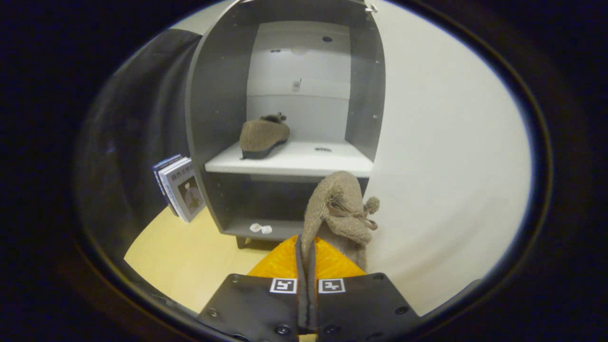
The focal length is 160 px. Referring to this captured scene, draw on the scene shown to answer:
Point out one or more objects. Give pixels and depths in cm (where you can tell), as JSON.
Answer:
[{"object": "white shelf", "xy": [304, 159], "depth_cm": 28.1}, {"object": "grey shoe cabinet", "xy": [215, 95], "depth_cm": 24.1}, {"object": "fuzzy brown slipper", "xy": [338, 213]}, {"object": "small white scrap", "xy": [264, 229], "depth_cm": 35.2}, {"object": "matching slipper", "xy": [262, 137], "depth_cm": 26.6}]

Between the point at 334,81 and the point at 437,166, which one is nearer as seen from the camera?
the point at 437,166

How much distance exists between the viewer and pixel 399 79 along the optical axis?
15.9cm

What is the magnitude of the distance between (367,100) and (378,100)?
0.060 m

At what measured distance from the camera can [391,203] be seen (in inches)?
7.89

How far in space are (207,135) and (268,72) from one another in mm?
320

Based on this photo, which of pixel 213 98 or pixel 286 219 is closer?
pixel 213 98

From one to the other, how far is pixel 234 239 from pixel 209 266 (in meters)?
0.145

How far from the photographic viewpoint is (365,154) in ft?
1.065

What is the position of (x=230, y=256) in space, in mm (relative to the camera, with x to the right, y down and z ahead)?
(-232, 273, 367)

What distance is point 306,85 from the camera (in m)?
0.404

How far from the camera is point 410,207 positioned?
0.523ft

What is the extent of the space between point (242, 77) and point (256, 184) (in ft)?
1.358

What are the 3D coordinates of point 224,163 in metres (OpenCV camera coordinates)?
(-0.153, -0.029, 0.256)

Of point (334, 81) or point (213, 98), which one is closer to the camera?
point (213, 98)

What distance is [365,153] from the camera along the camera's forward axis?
1.078 feet

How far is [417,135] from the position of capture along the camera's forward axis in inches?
5.82

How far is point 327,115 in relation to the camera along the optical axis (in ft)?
1.490
